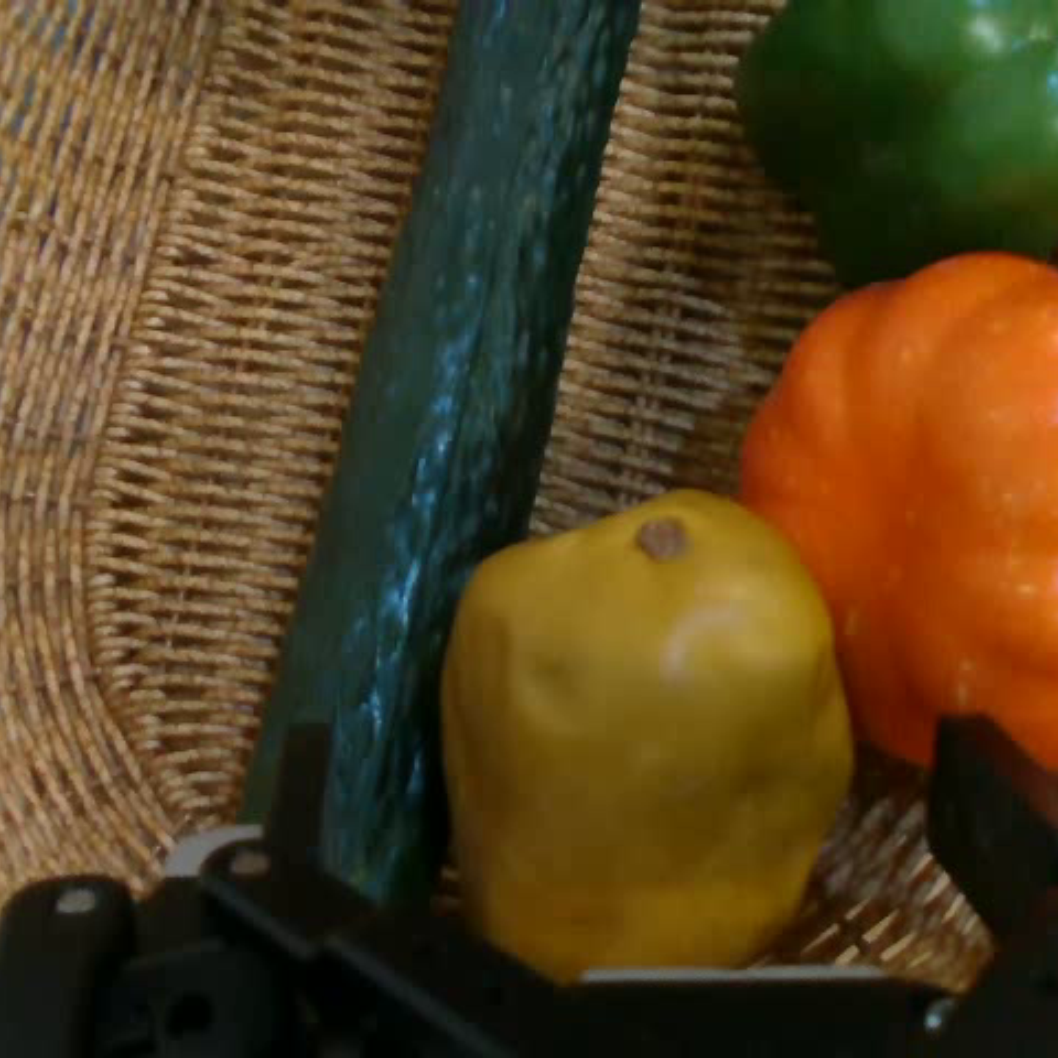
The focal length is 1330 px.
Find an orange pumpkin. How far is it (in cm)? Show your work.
Position in the image: (913, 446)
Edge pixels: (912, 278), (912, 759)
Span in pixels = 759 - 278 = 481 px
True span ≈ 7.6 cm
Depth = focal length * true span / span in pixels = 1330 * 7.6 / 481 = 21.0 cm
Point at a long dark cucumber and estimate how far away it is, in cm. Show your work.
Position in the image: (433, 486)
Edge pixels: (351, 410), (541, 458)
Span in pixels = sqrt((541 - 351)^2 + (458 - 410)^2) = 196 px
True span ≈ 3.6 cm
Depth = focal length * true span / span in pixels = 1330 * 3.6 / 196 = 24.4 cm
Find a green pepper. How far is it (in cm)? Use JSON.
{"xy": [918, 120], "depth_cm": 21.7}
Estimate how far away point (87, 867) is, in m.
0.25
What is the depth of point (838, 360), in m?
0.21
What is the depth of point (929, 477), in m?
0.20
